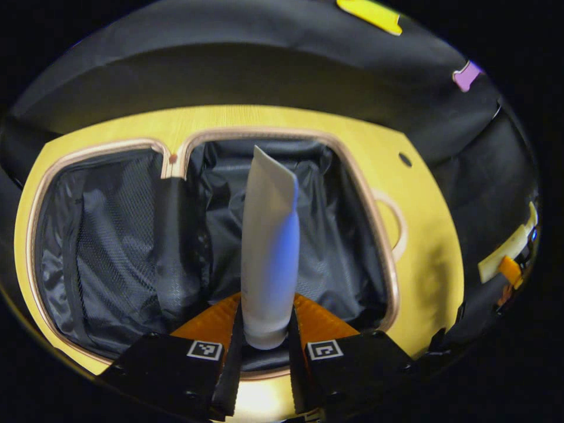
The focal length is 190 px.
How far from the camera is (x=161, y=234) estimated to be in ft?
0.464

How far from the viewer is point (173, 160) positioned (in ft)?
0.553

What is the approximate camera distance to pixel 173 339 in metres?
0.057

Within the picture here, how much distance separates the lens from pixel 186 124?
0.269 m

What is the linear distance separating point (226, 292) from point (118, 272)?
0.128 metres

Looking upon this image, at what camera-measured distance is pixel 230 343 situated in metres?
0.069

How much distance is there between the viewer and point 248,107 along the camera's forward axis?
317 mm

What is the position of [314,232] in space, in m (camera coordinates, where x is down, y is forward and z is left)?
(0.033, 0.246, -0.044)

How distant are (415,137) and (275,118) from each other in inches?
20.30

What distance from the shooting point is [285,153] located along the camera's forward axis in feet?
0.836

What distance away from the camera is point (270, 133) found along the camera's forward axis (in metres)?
0.228

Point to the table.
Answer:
(429, 247)

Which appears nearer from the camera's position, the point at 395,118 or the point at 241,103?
the point at 241,103

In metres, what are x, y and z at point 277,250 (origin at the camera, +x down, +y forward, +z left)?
(0.021, 0.084, 0.002)

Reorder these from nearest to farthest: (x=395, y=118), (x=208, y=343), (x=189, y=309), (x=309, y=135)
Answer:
1. (x=208, y=343)
2. (x=189, y=309)
3. (x=309, y=135)
4. (x=395, y=118)

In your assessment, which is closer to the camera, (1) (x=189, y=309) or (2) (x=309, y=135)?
(1) (x=189, y=309)

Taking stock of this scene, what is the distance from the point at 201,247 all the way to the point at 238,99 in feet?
0.992

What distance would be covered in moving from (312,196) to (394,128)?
0.447m
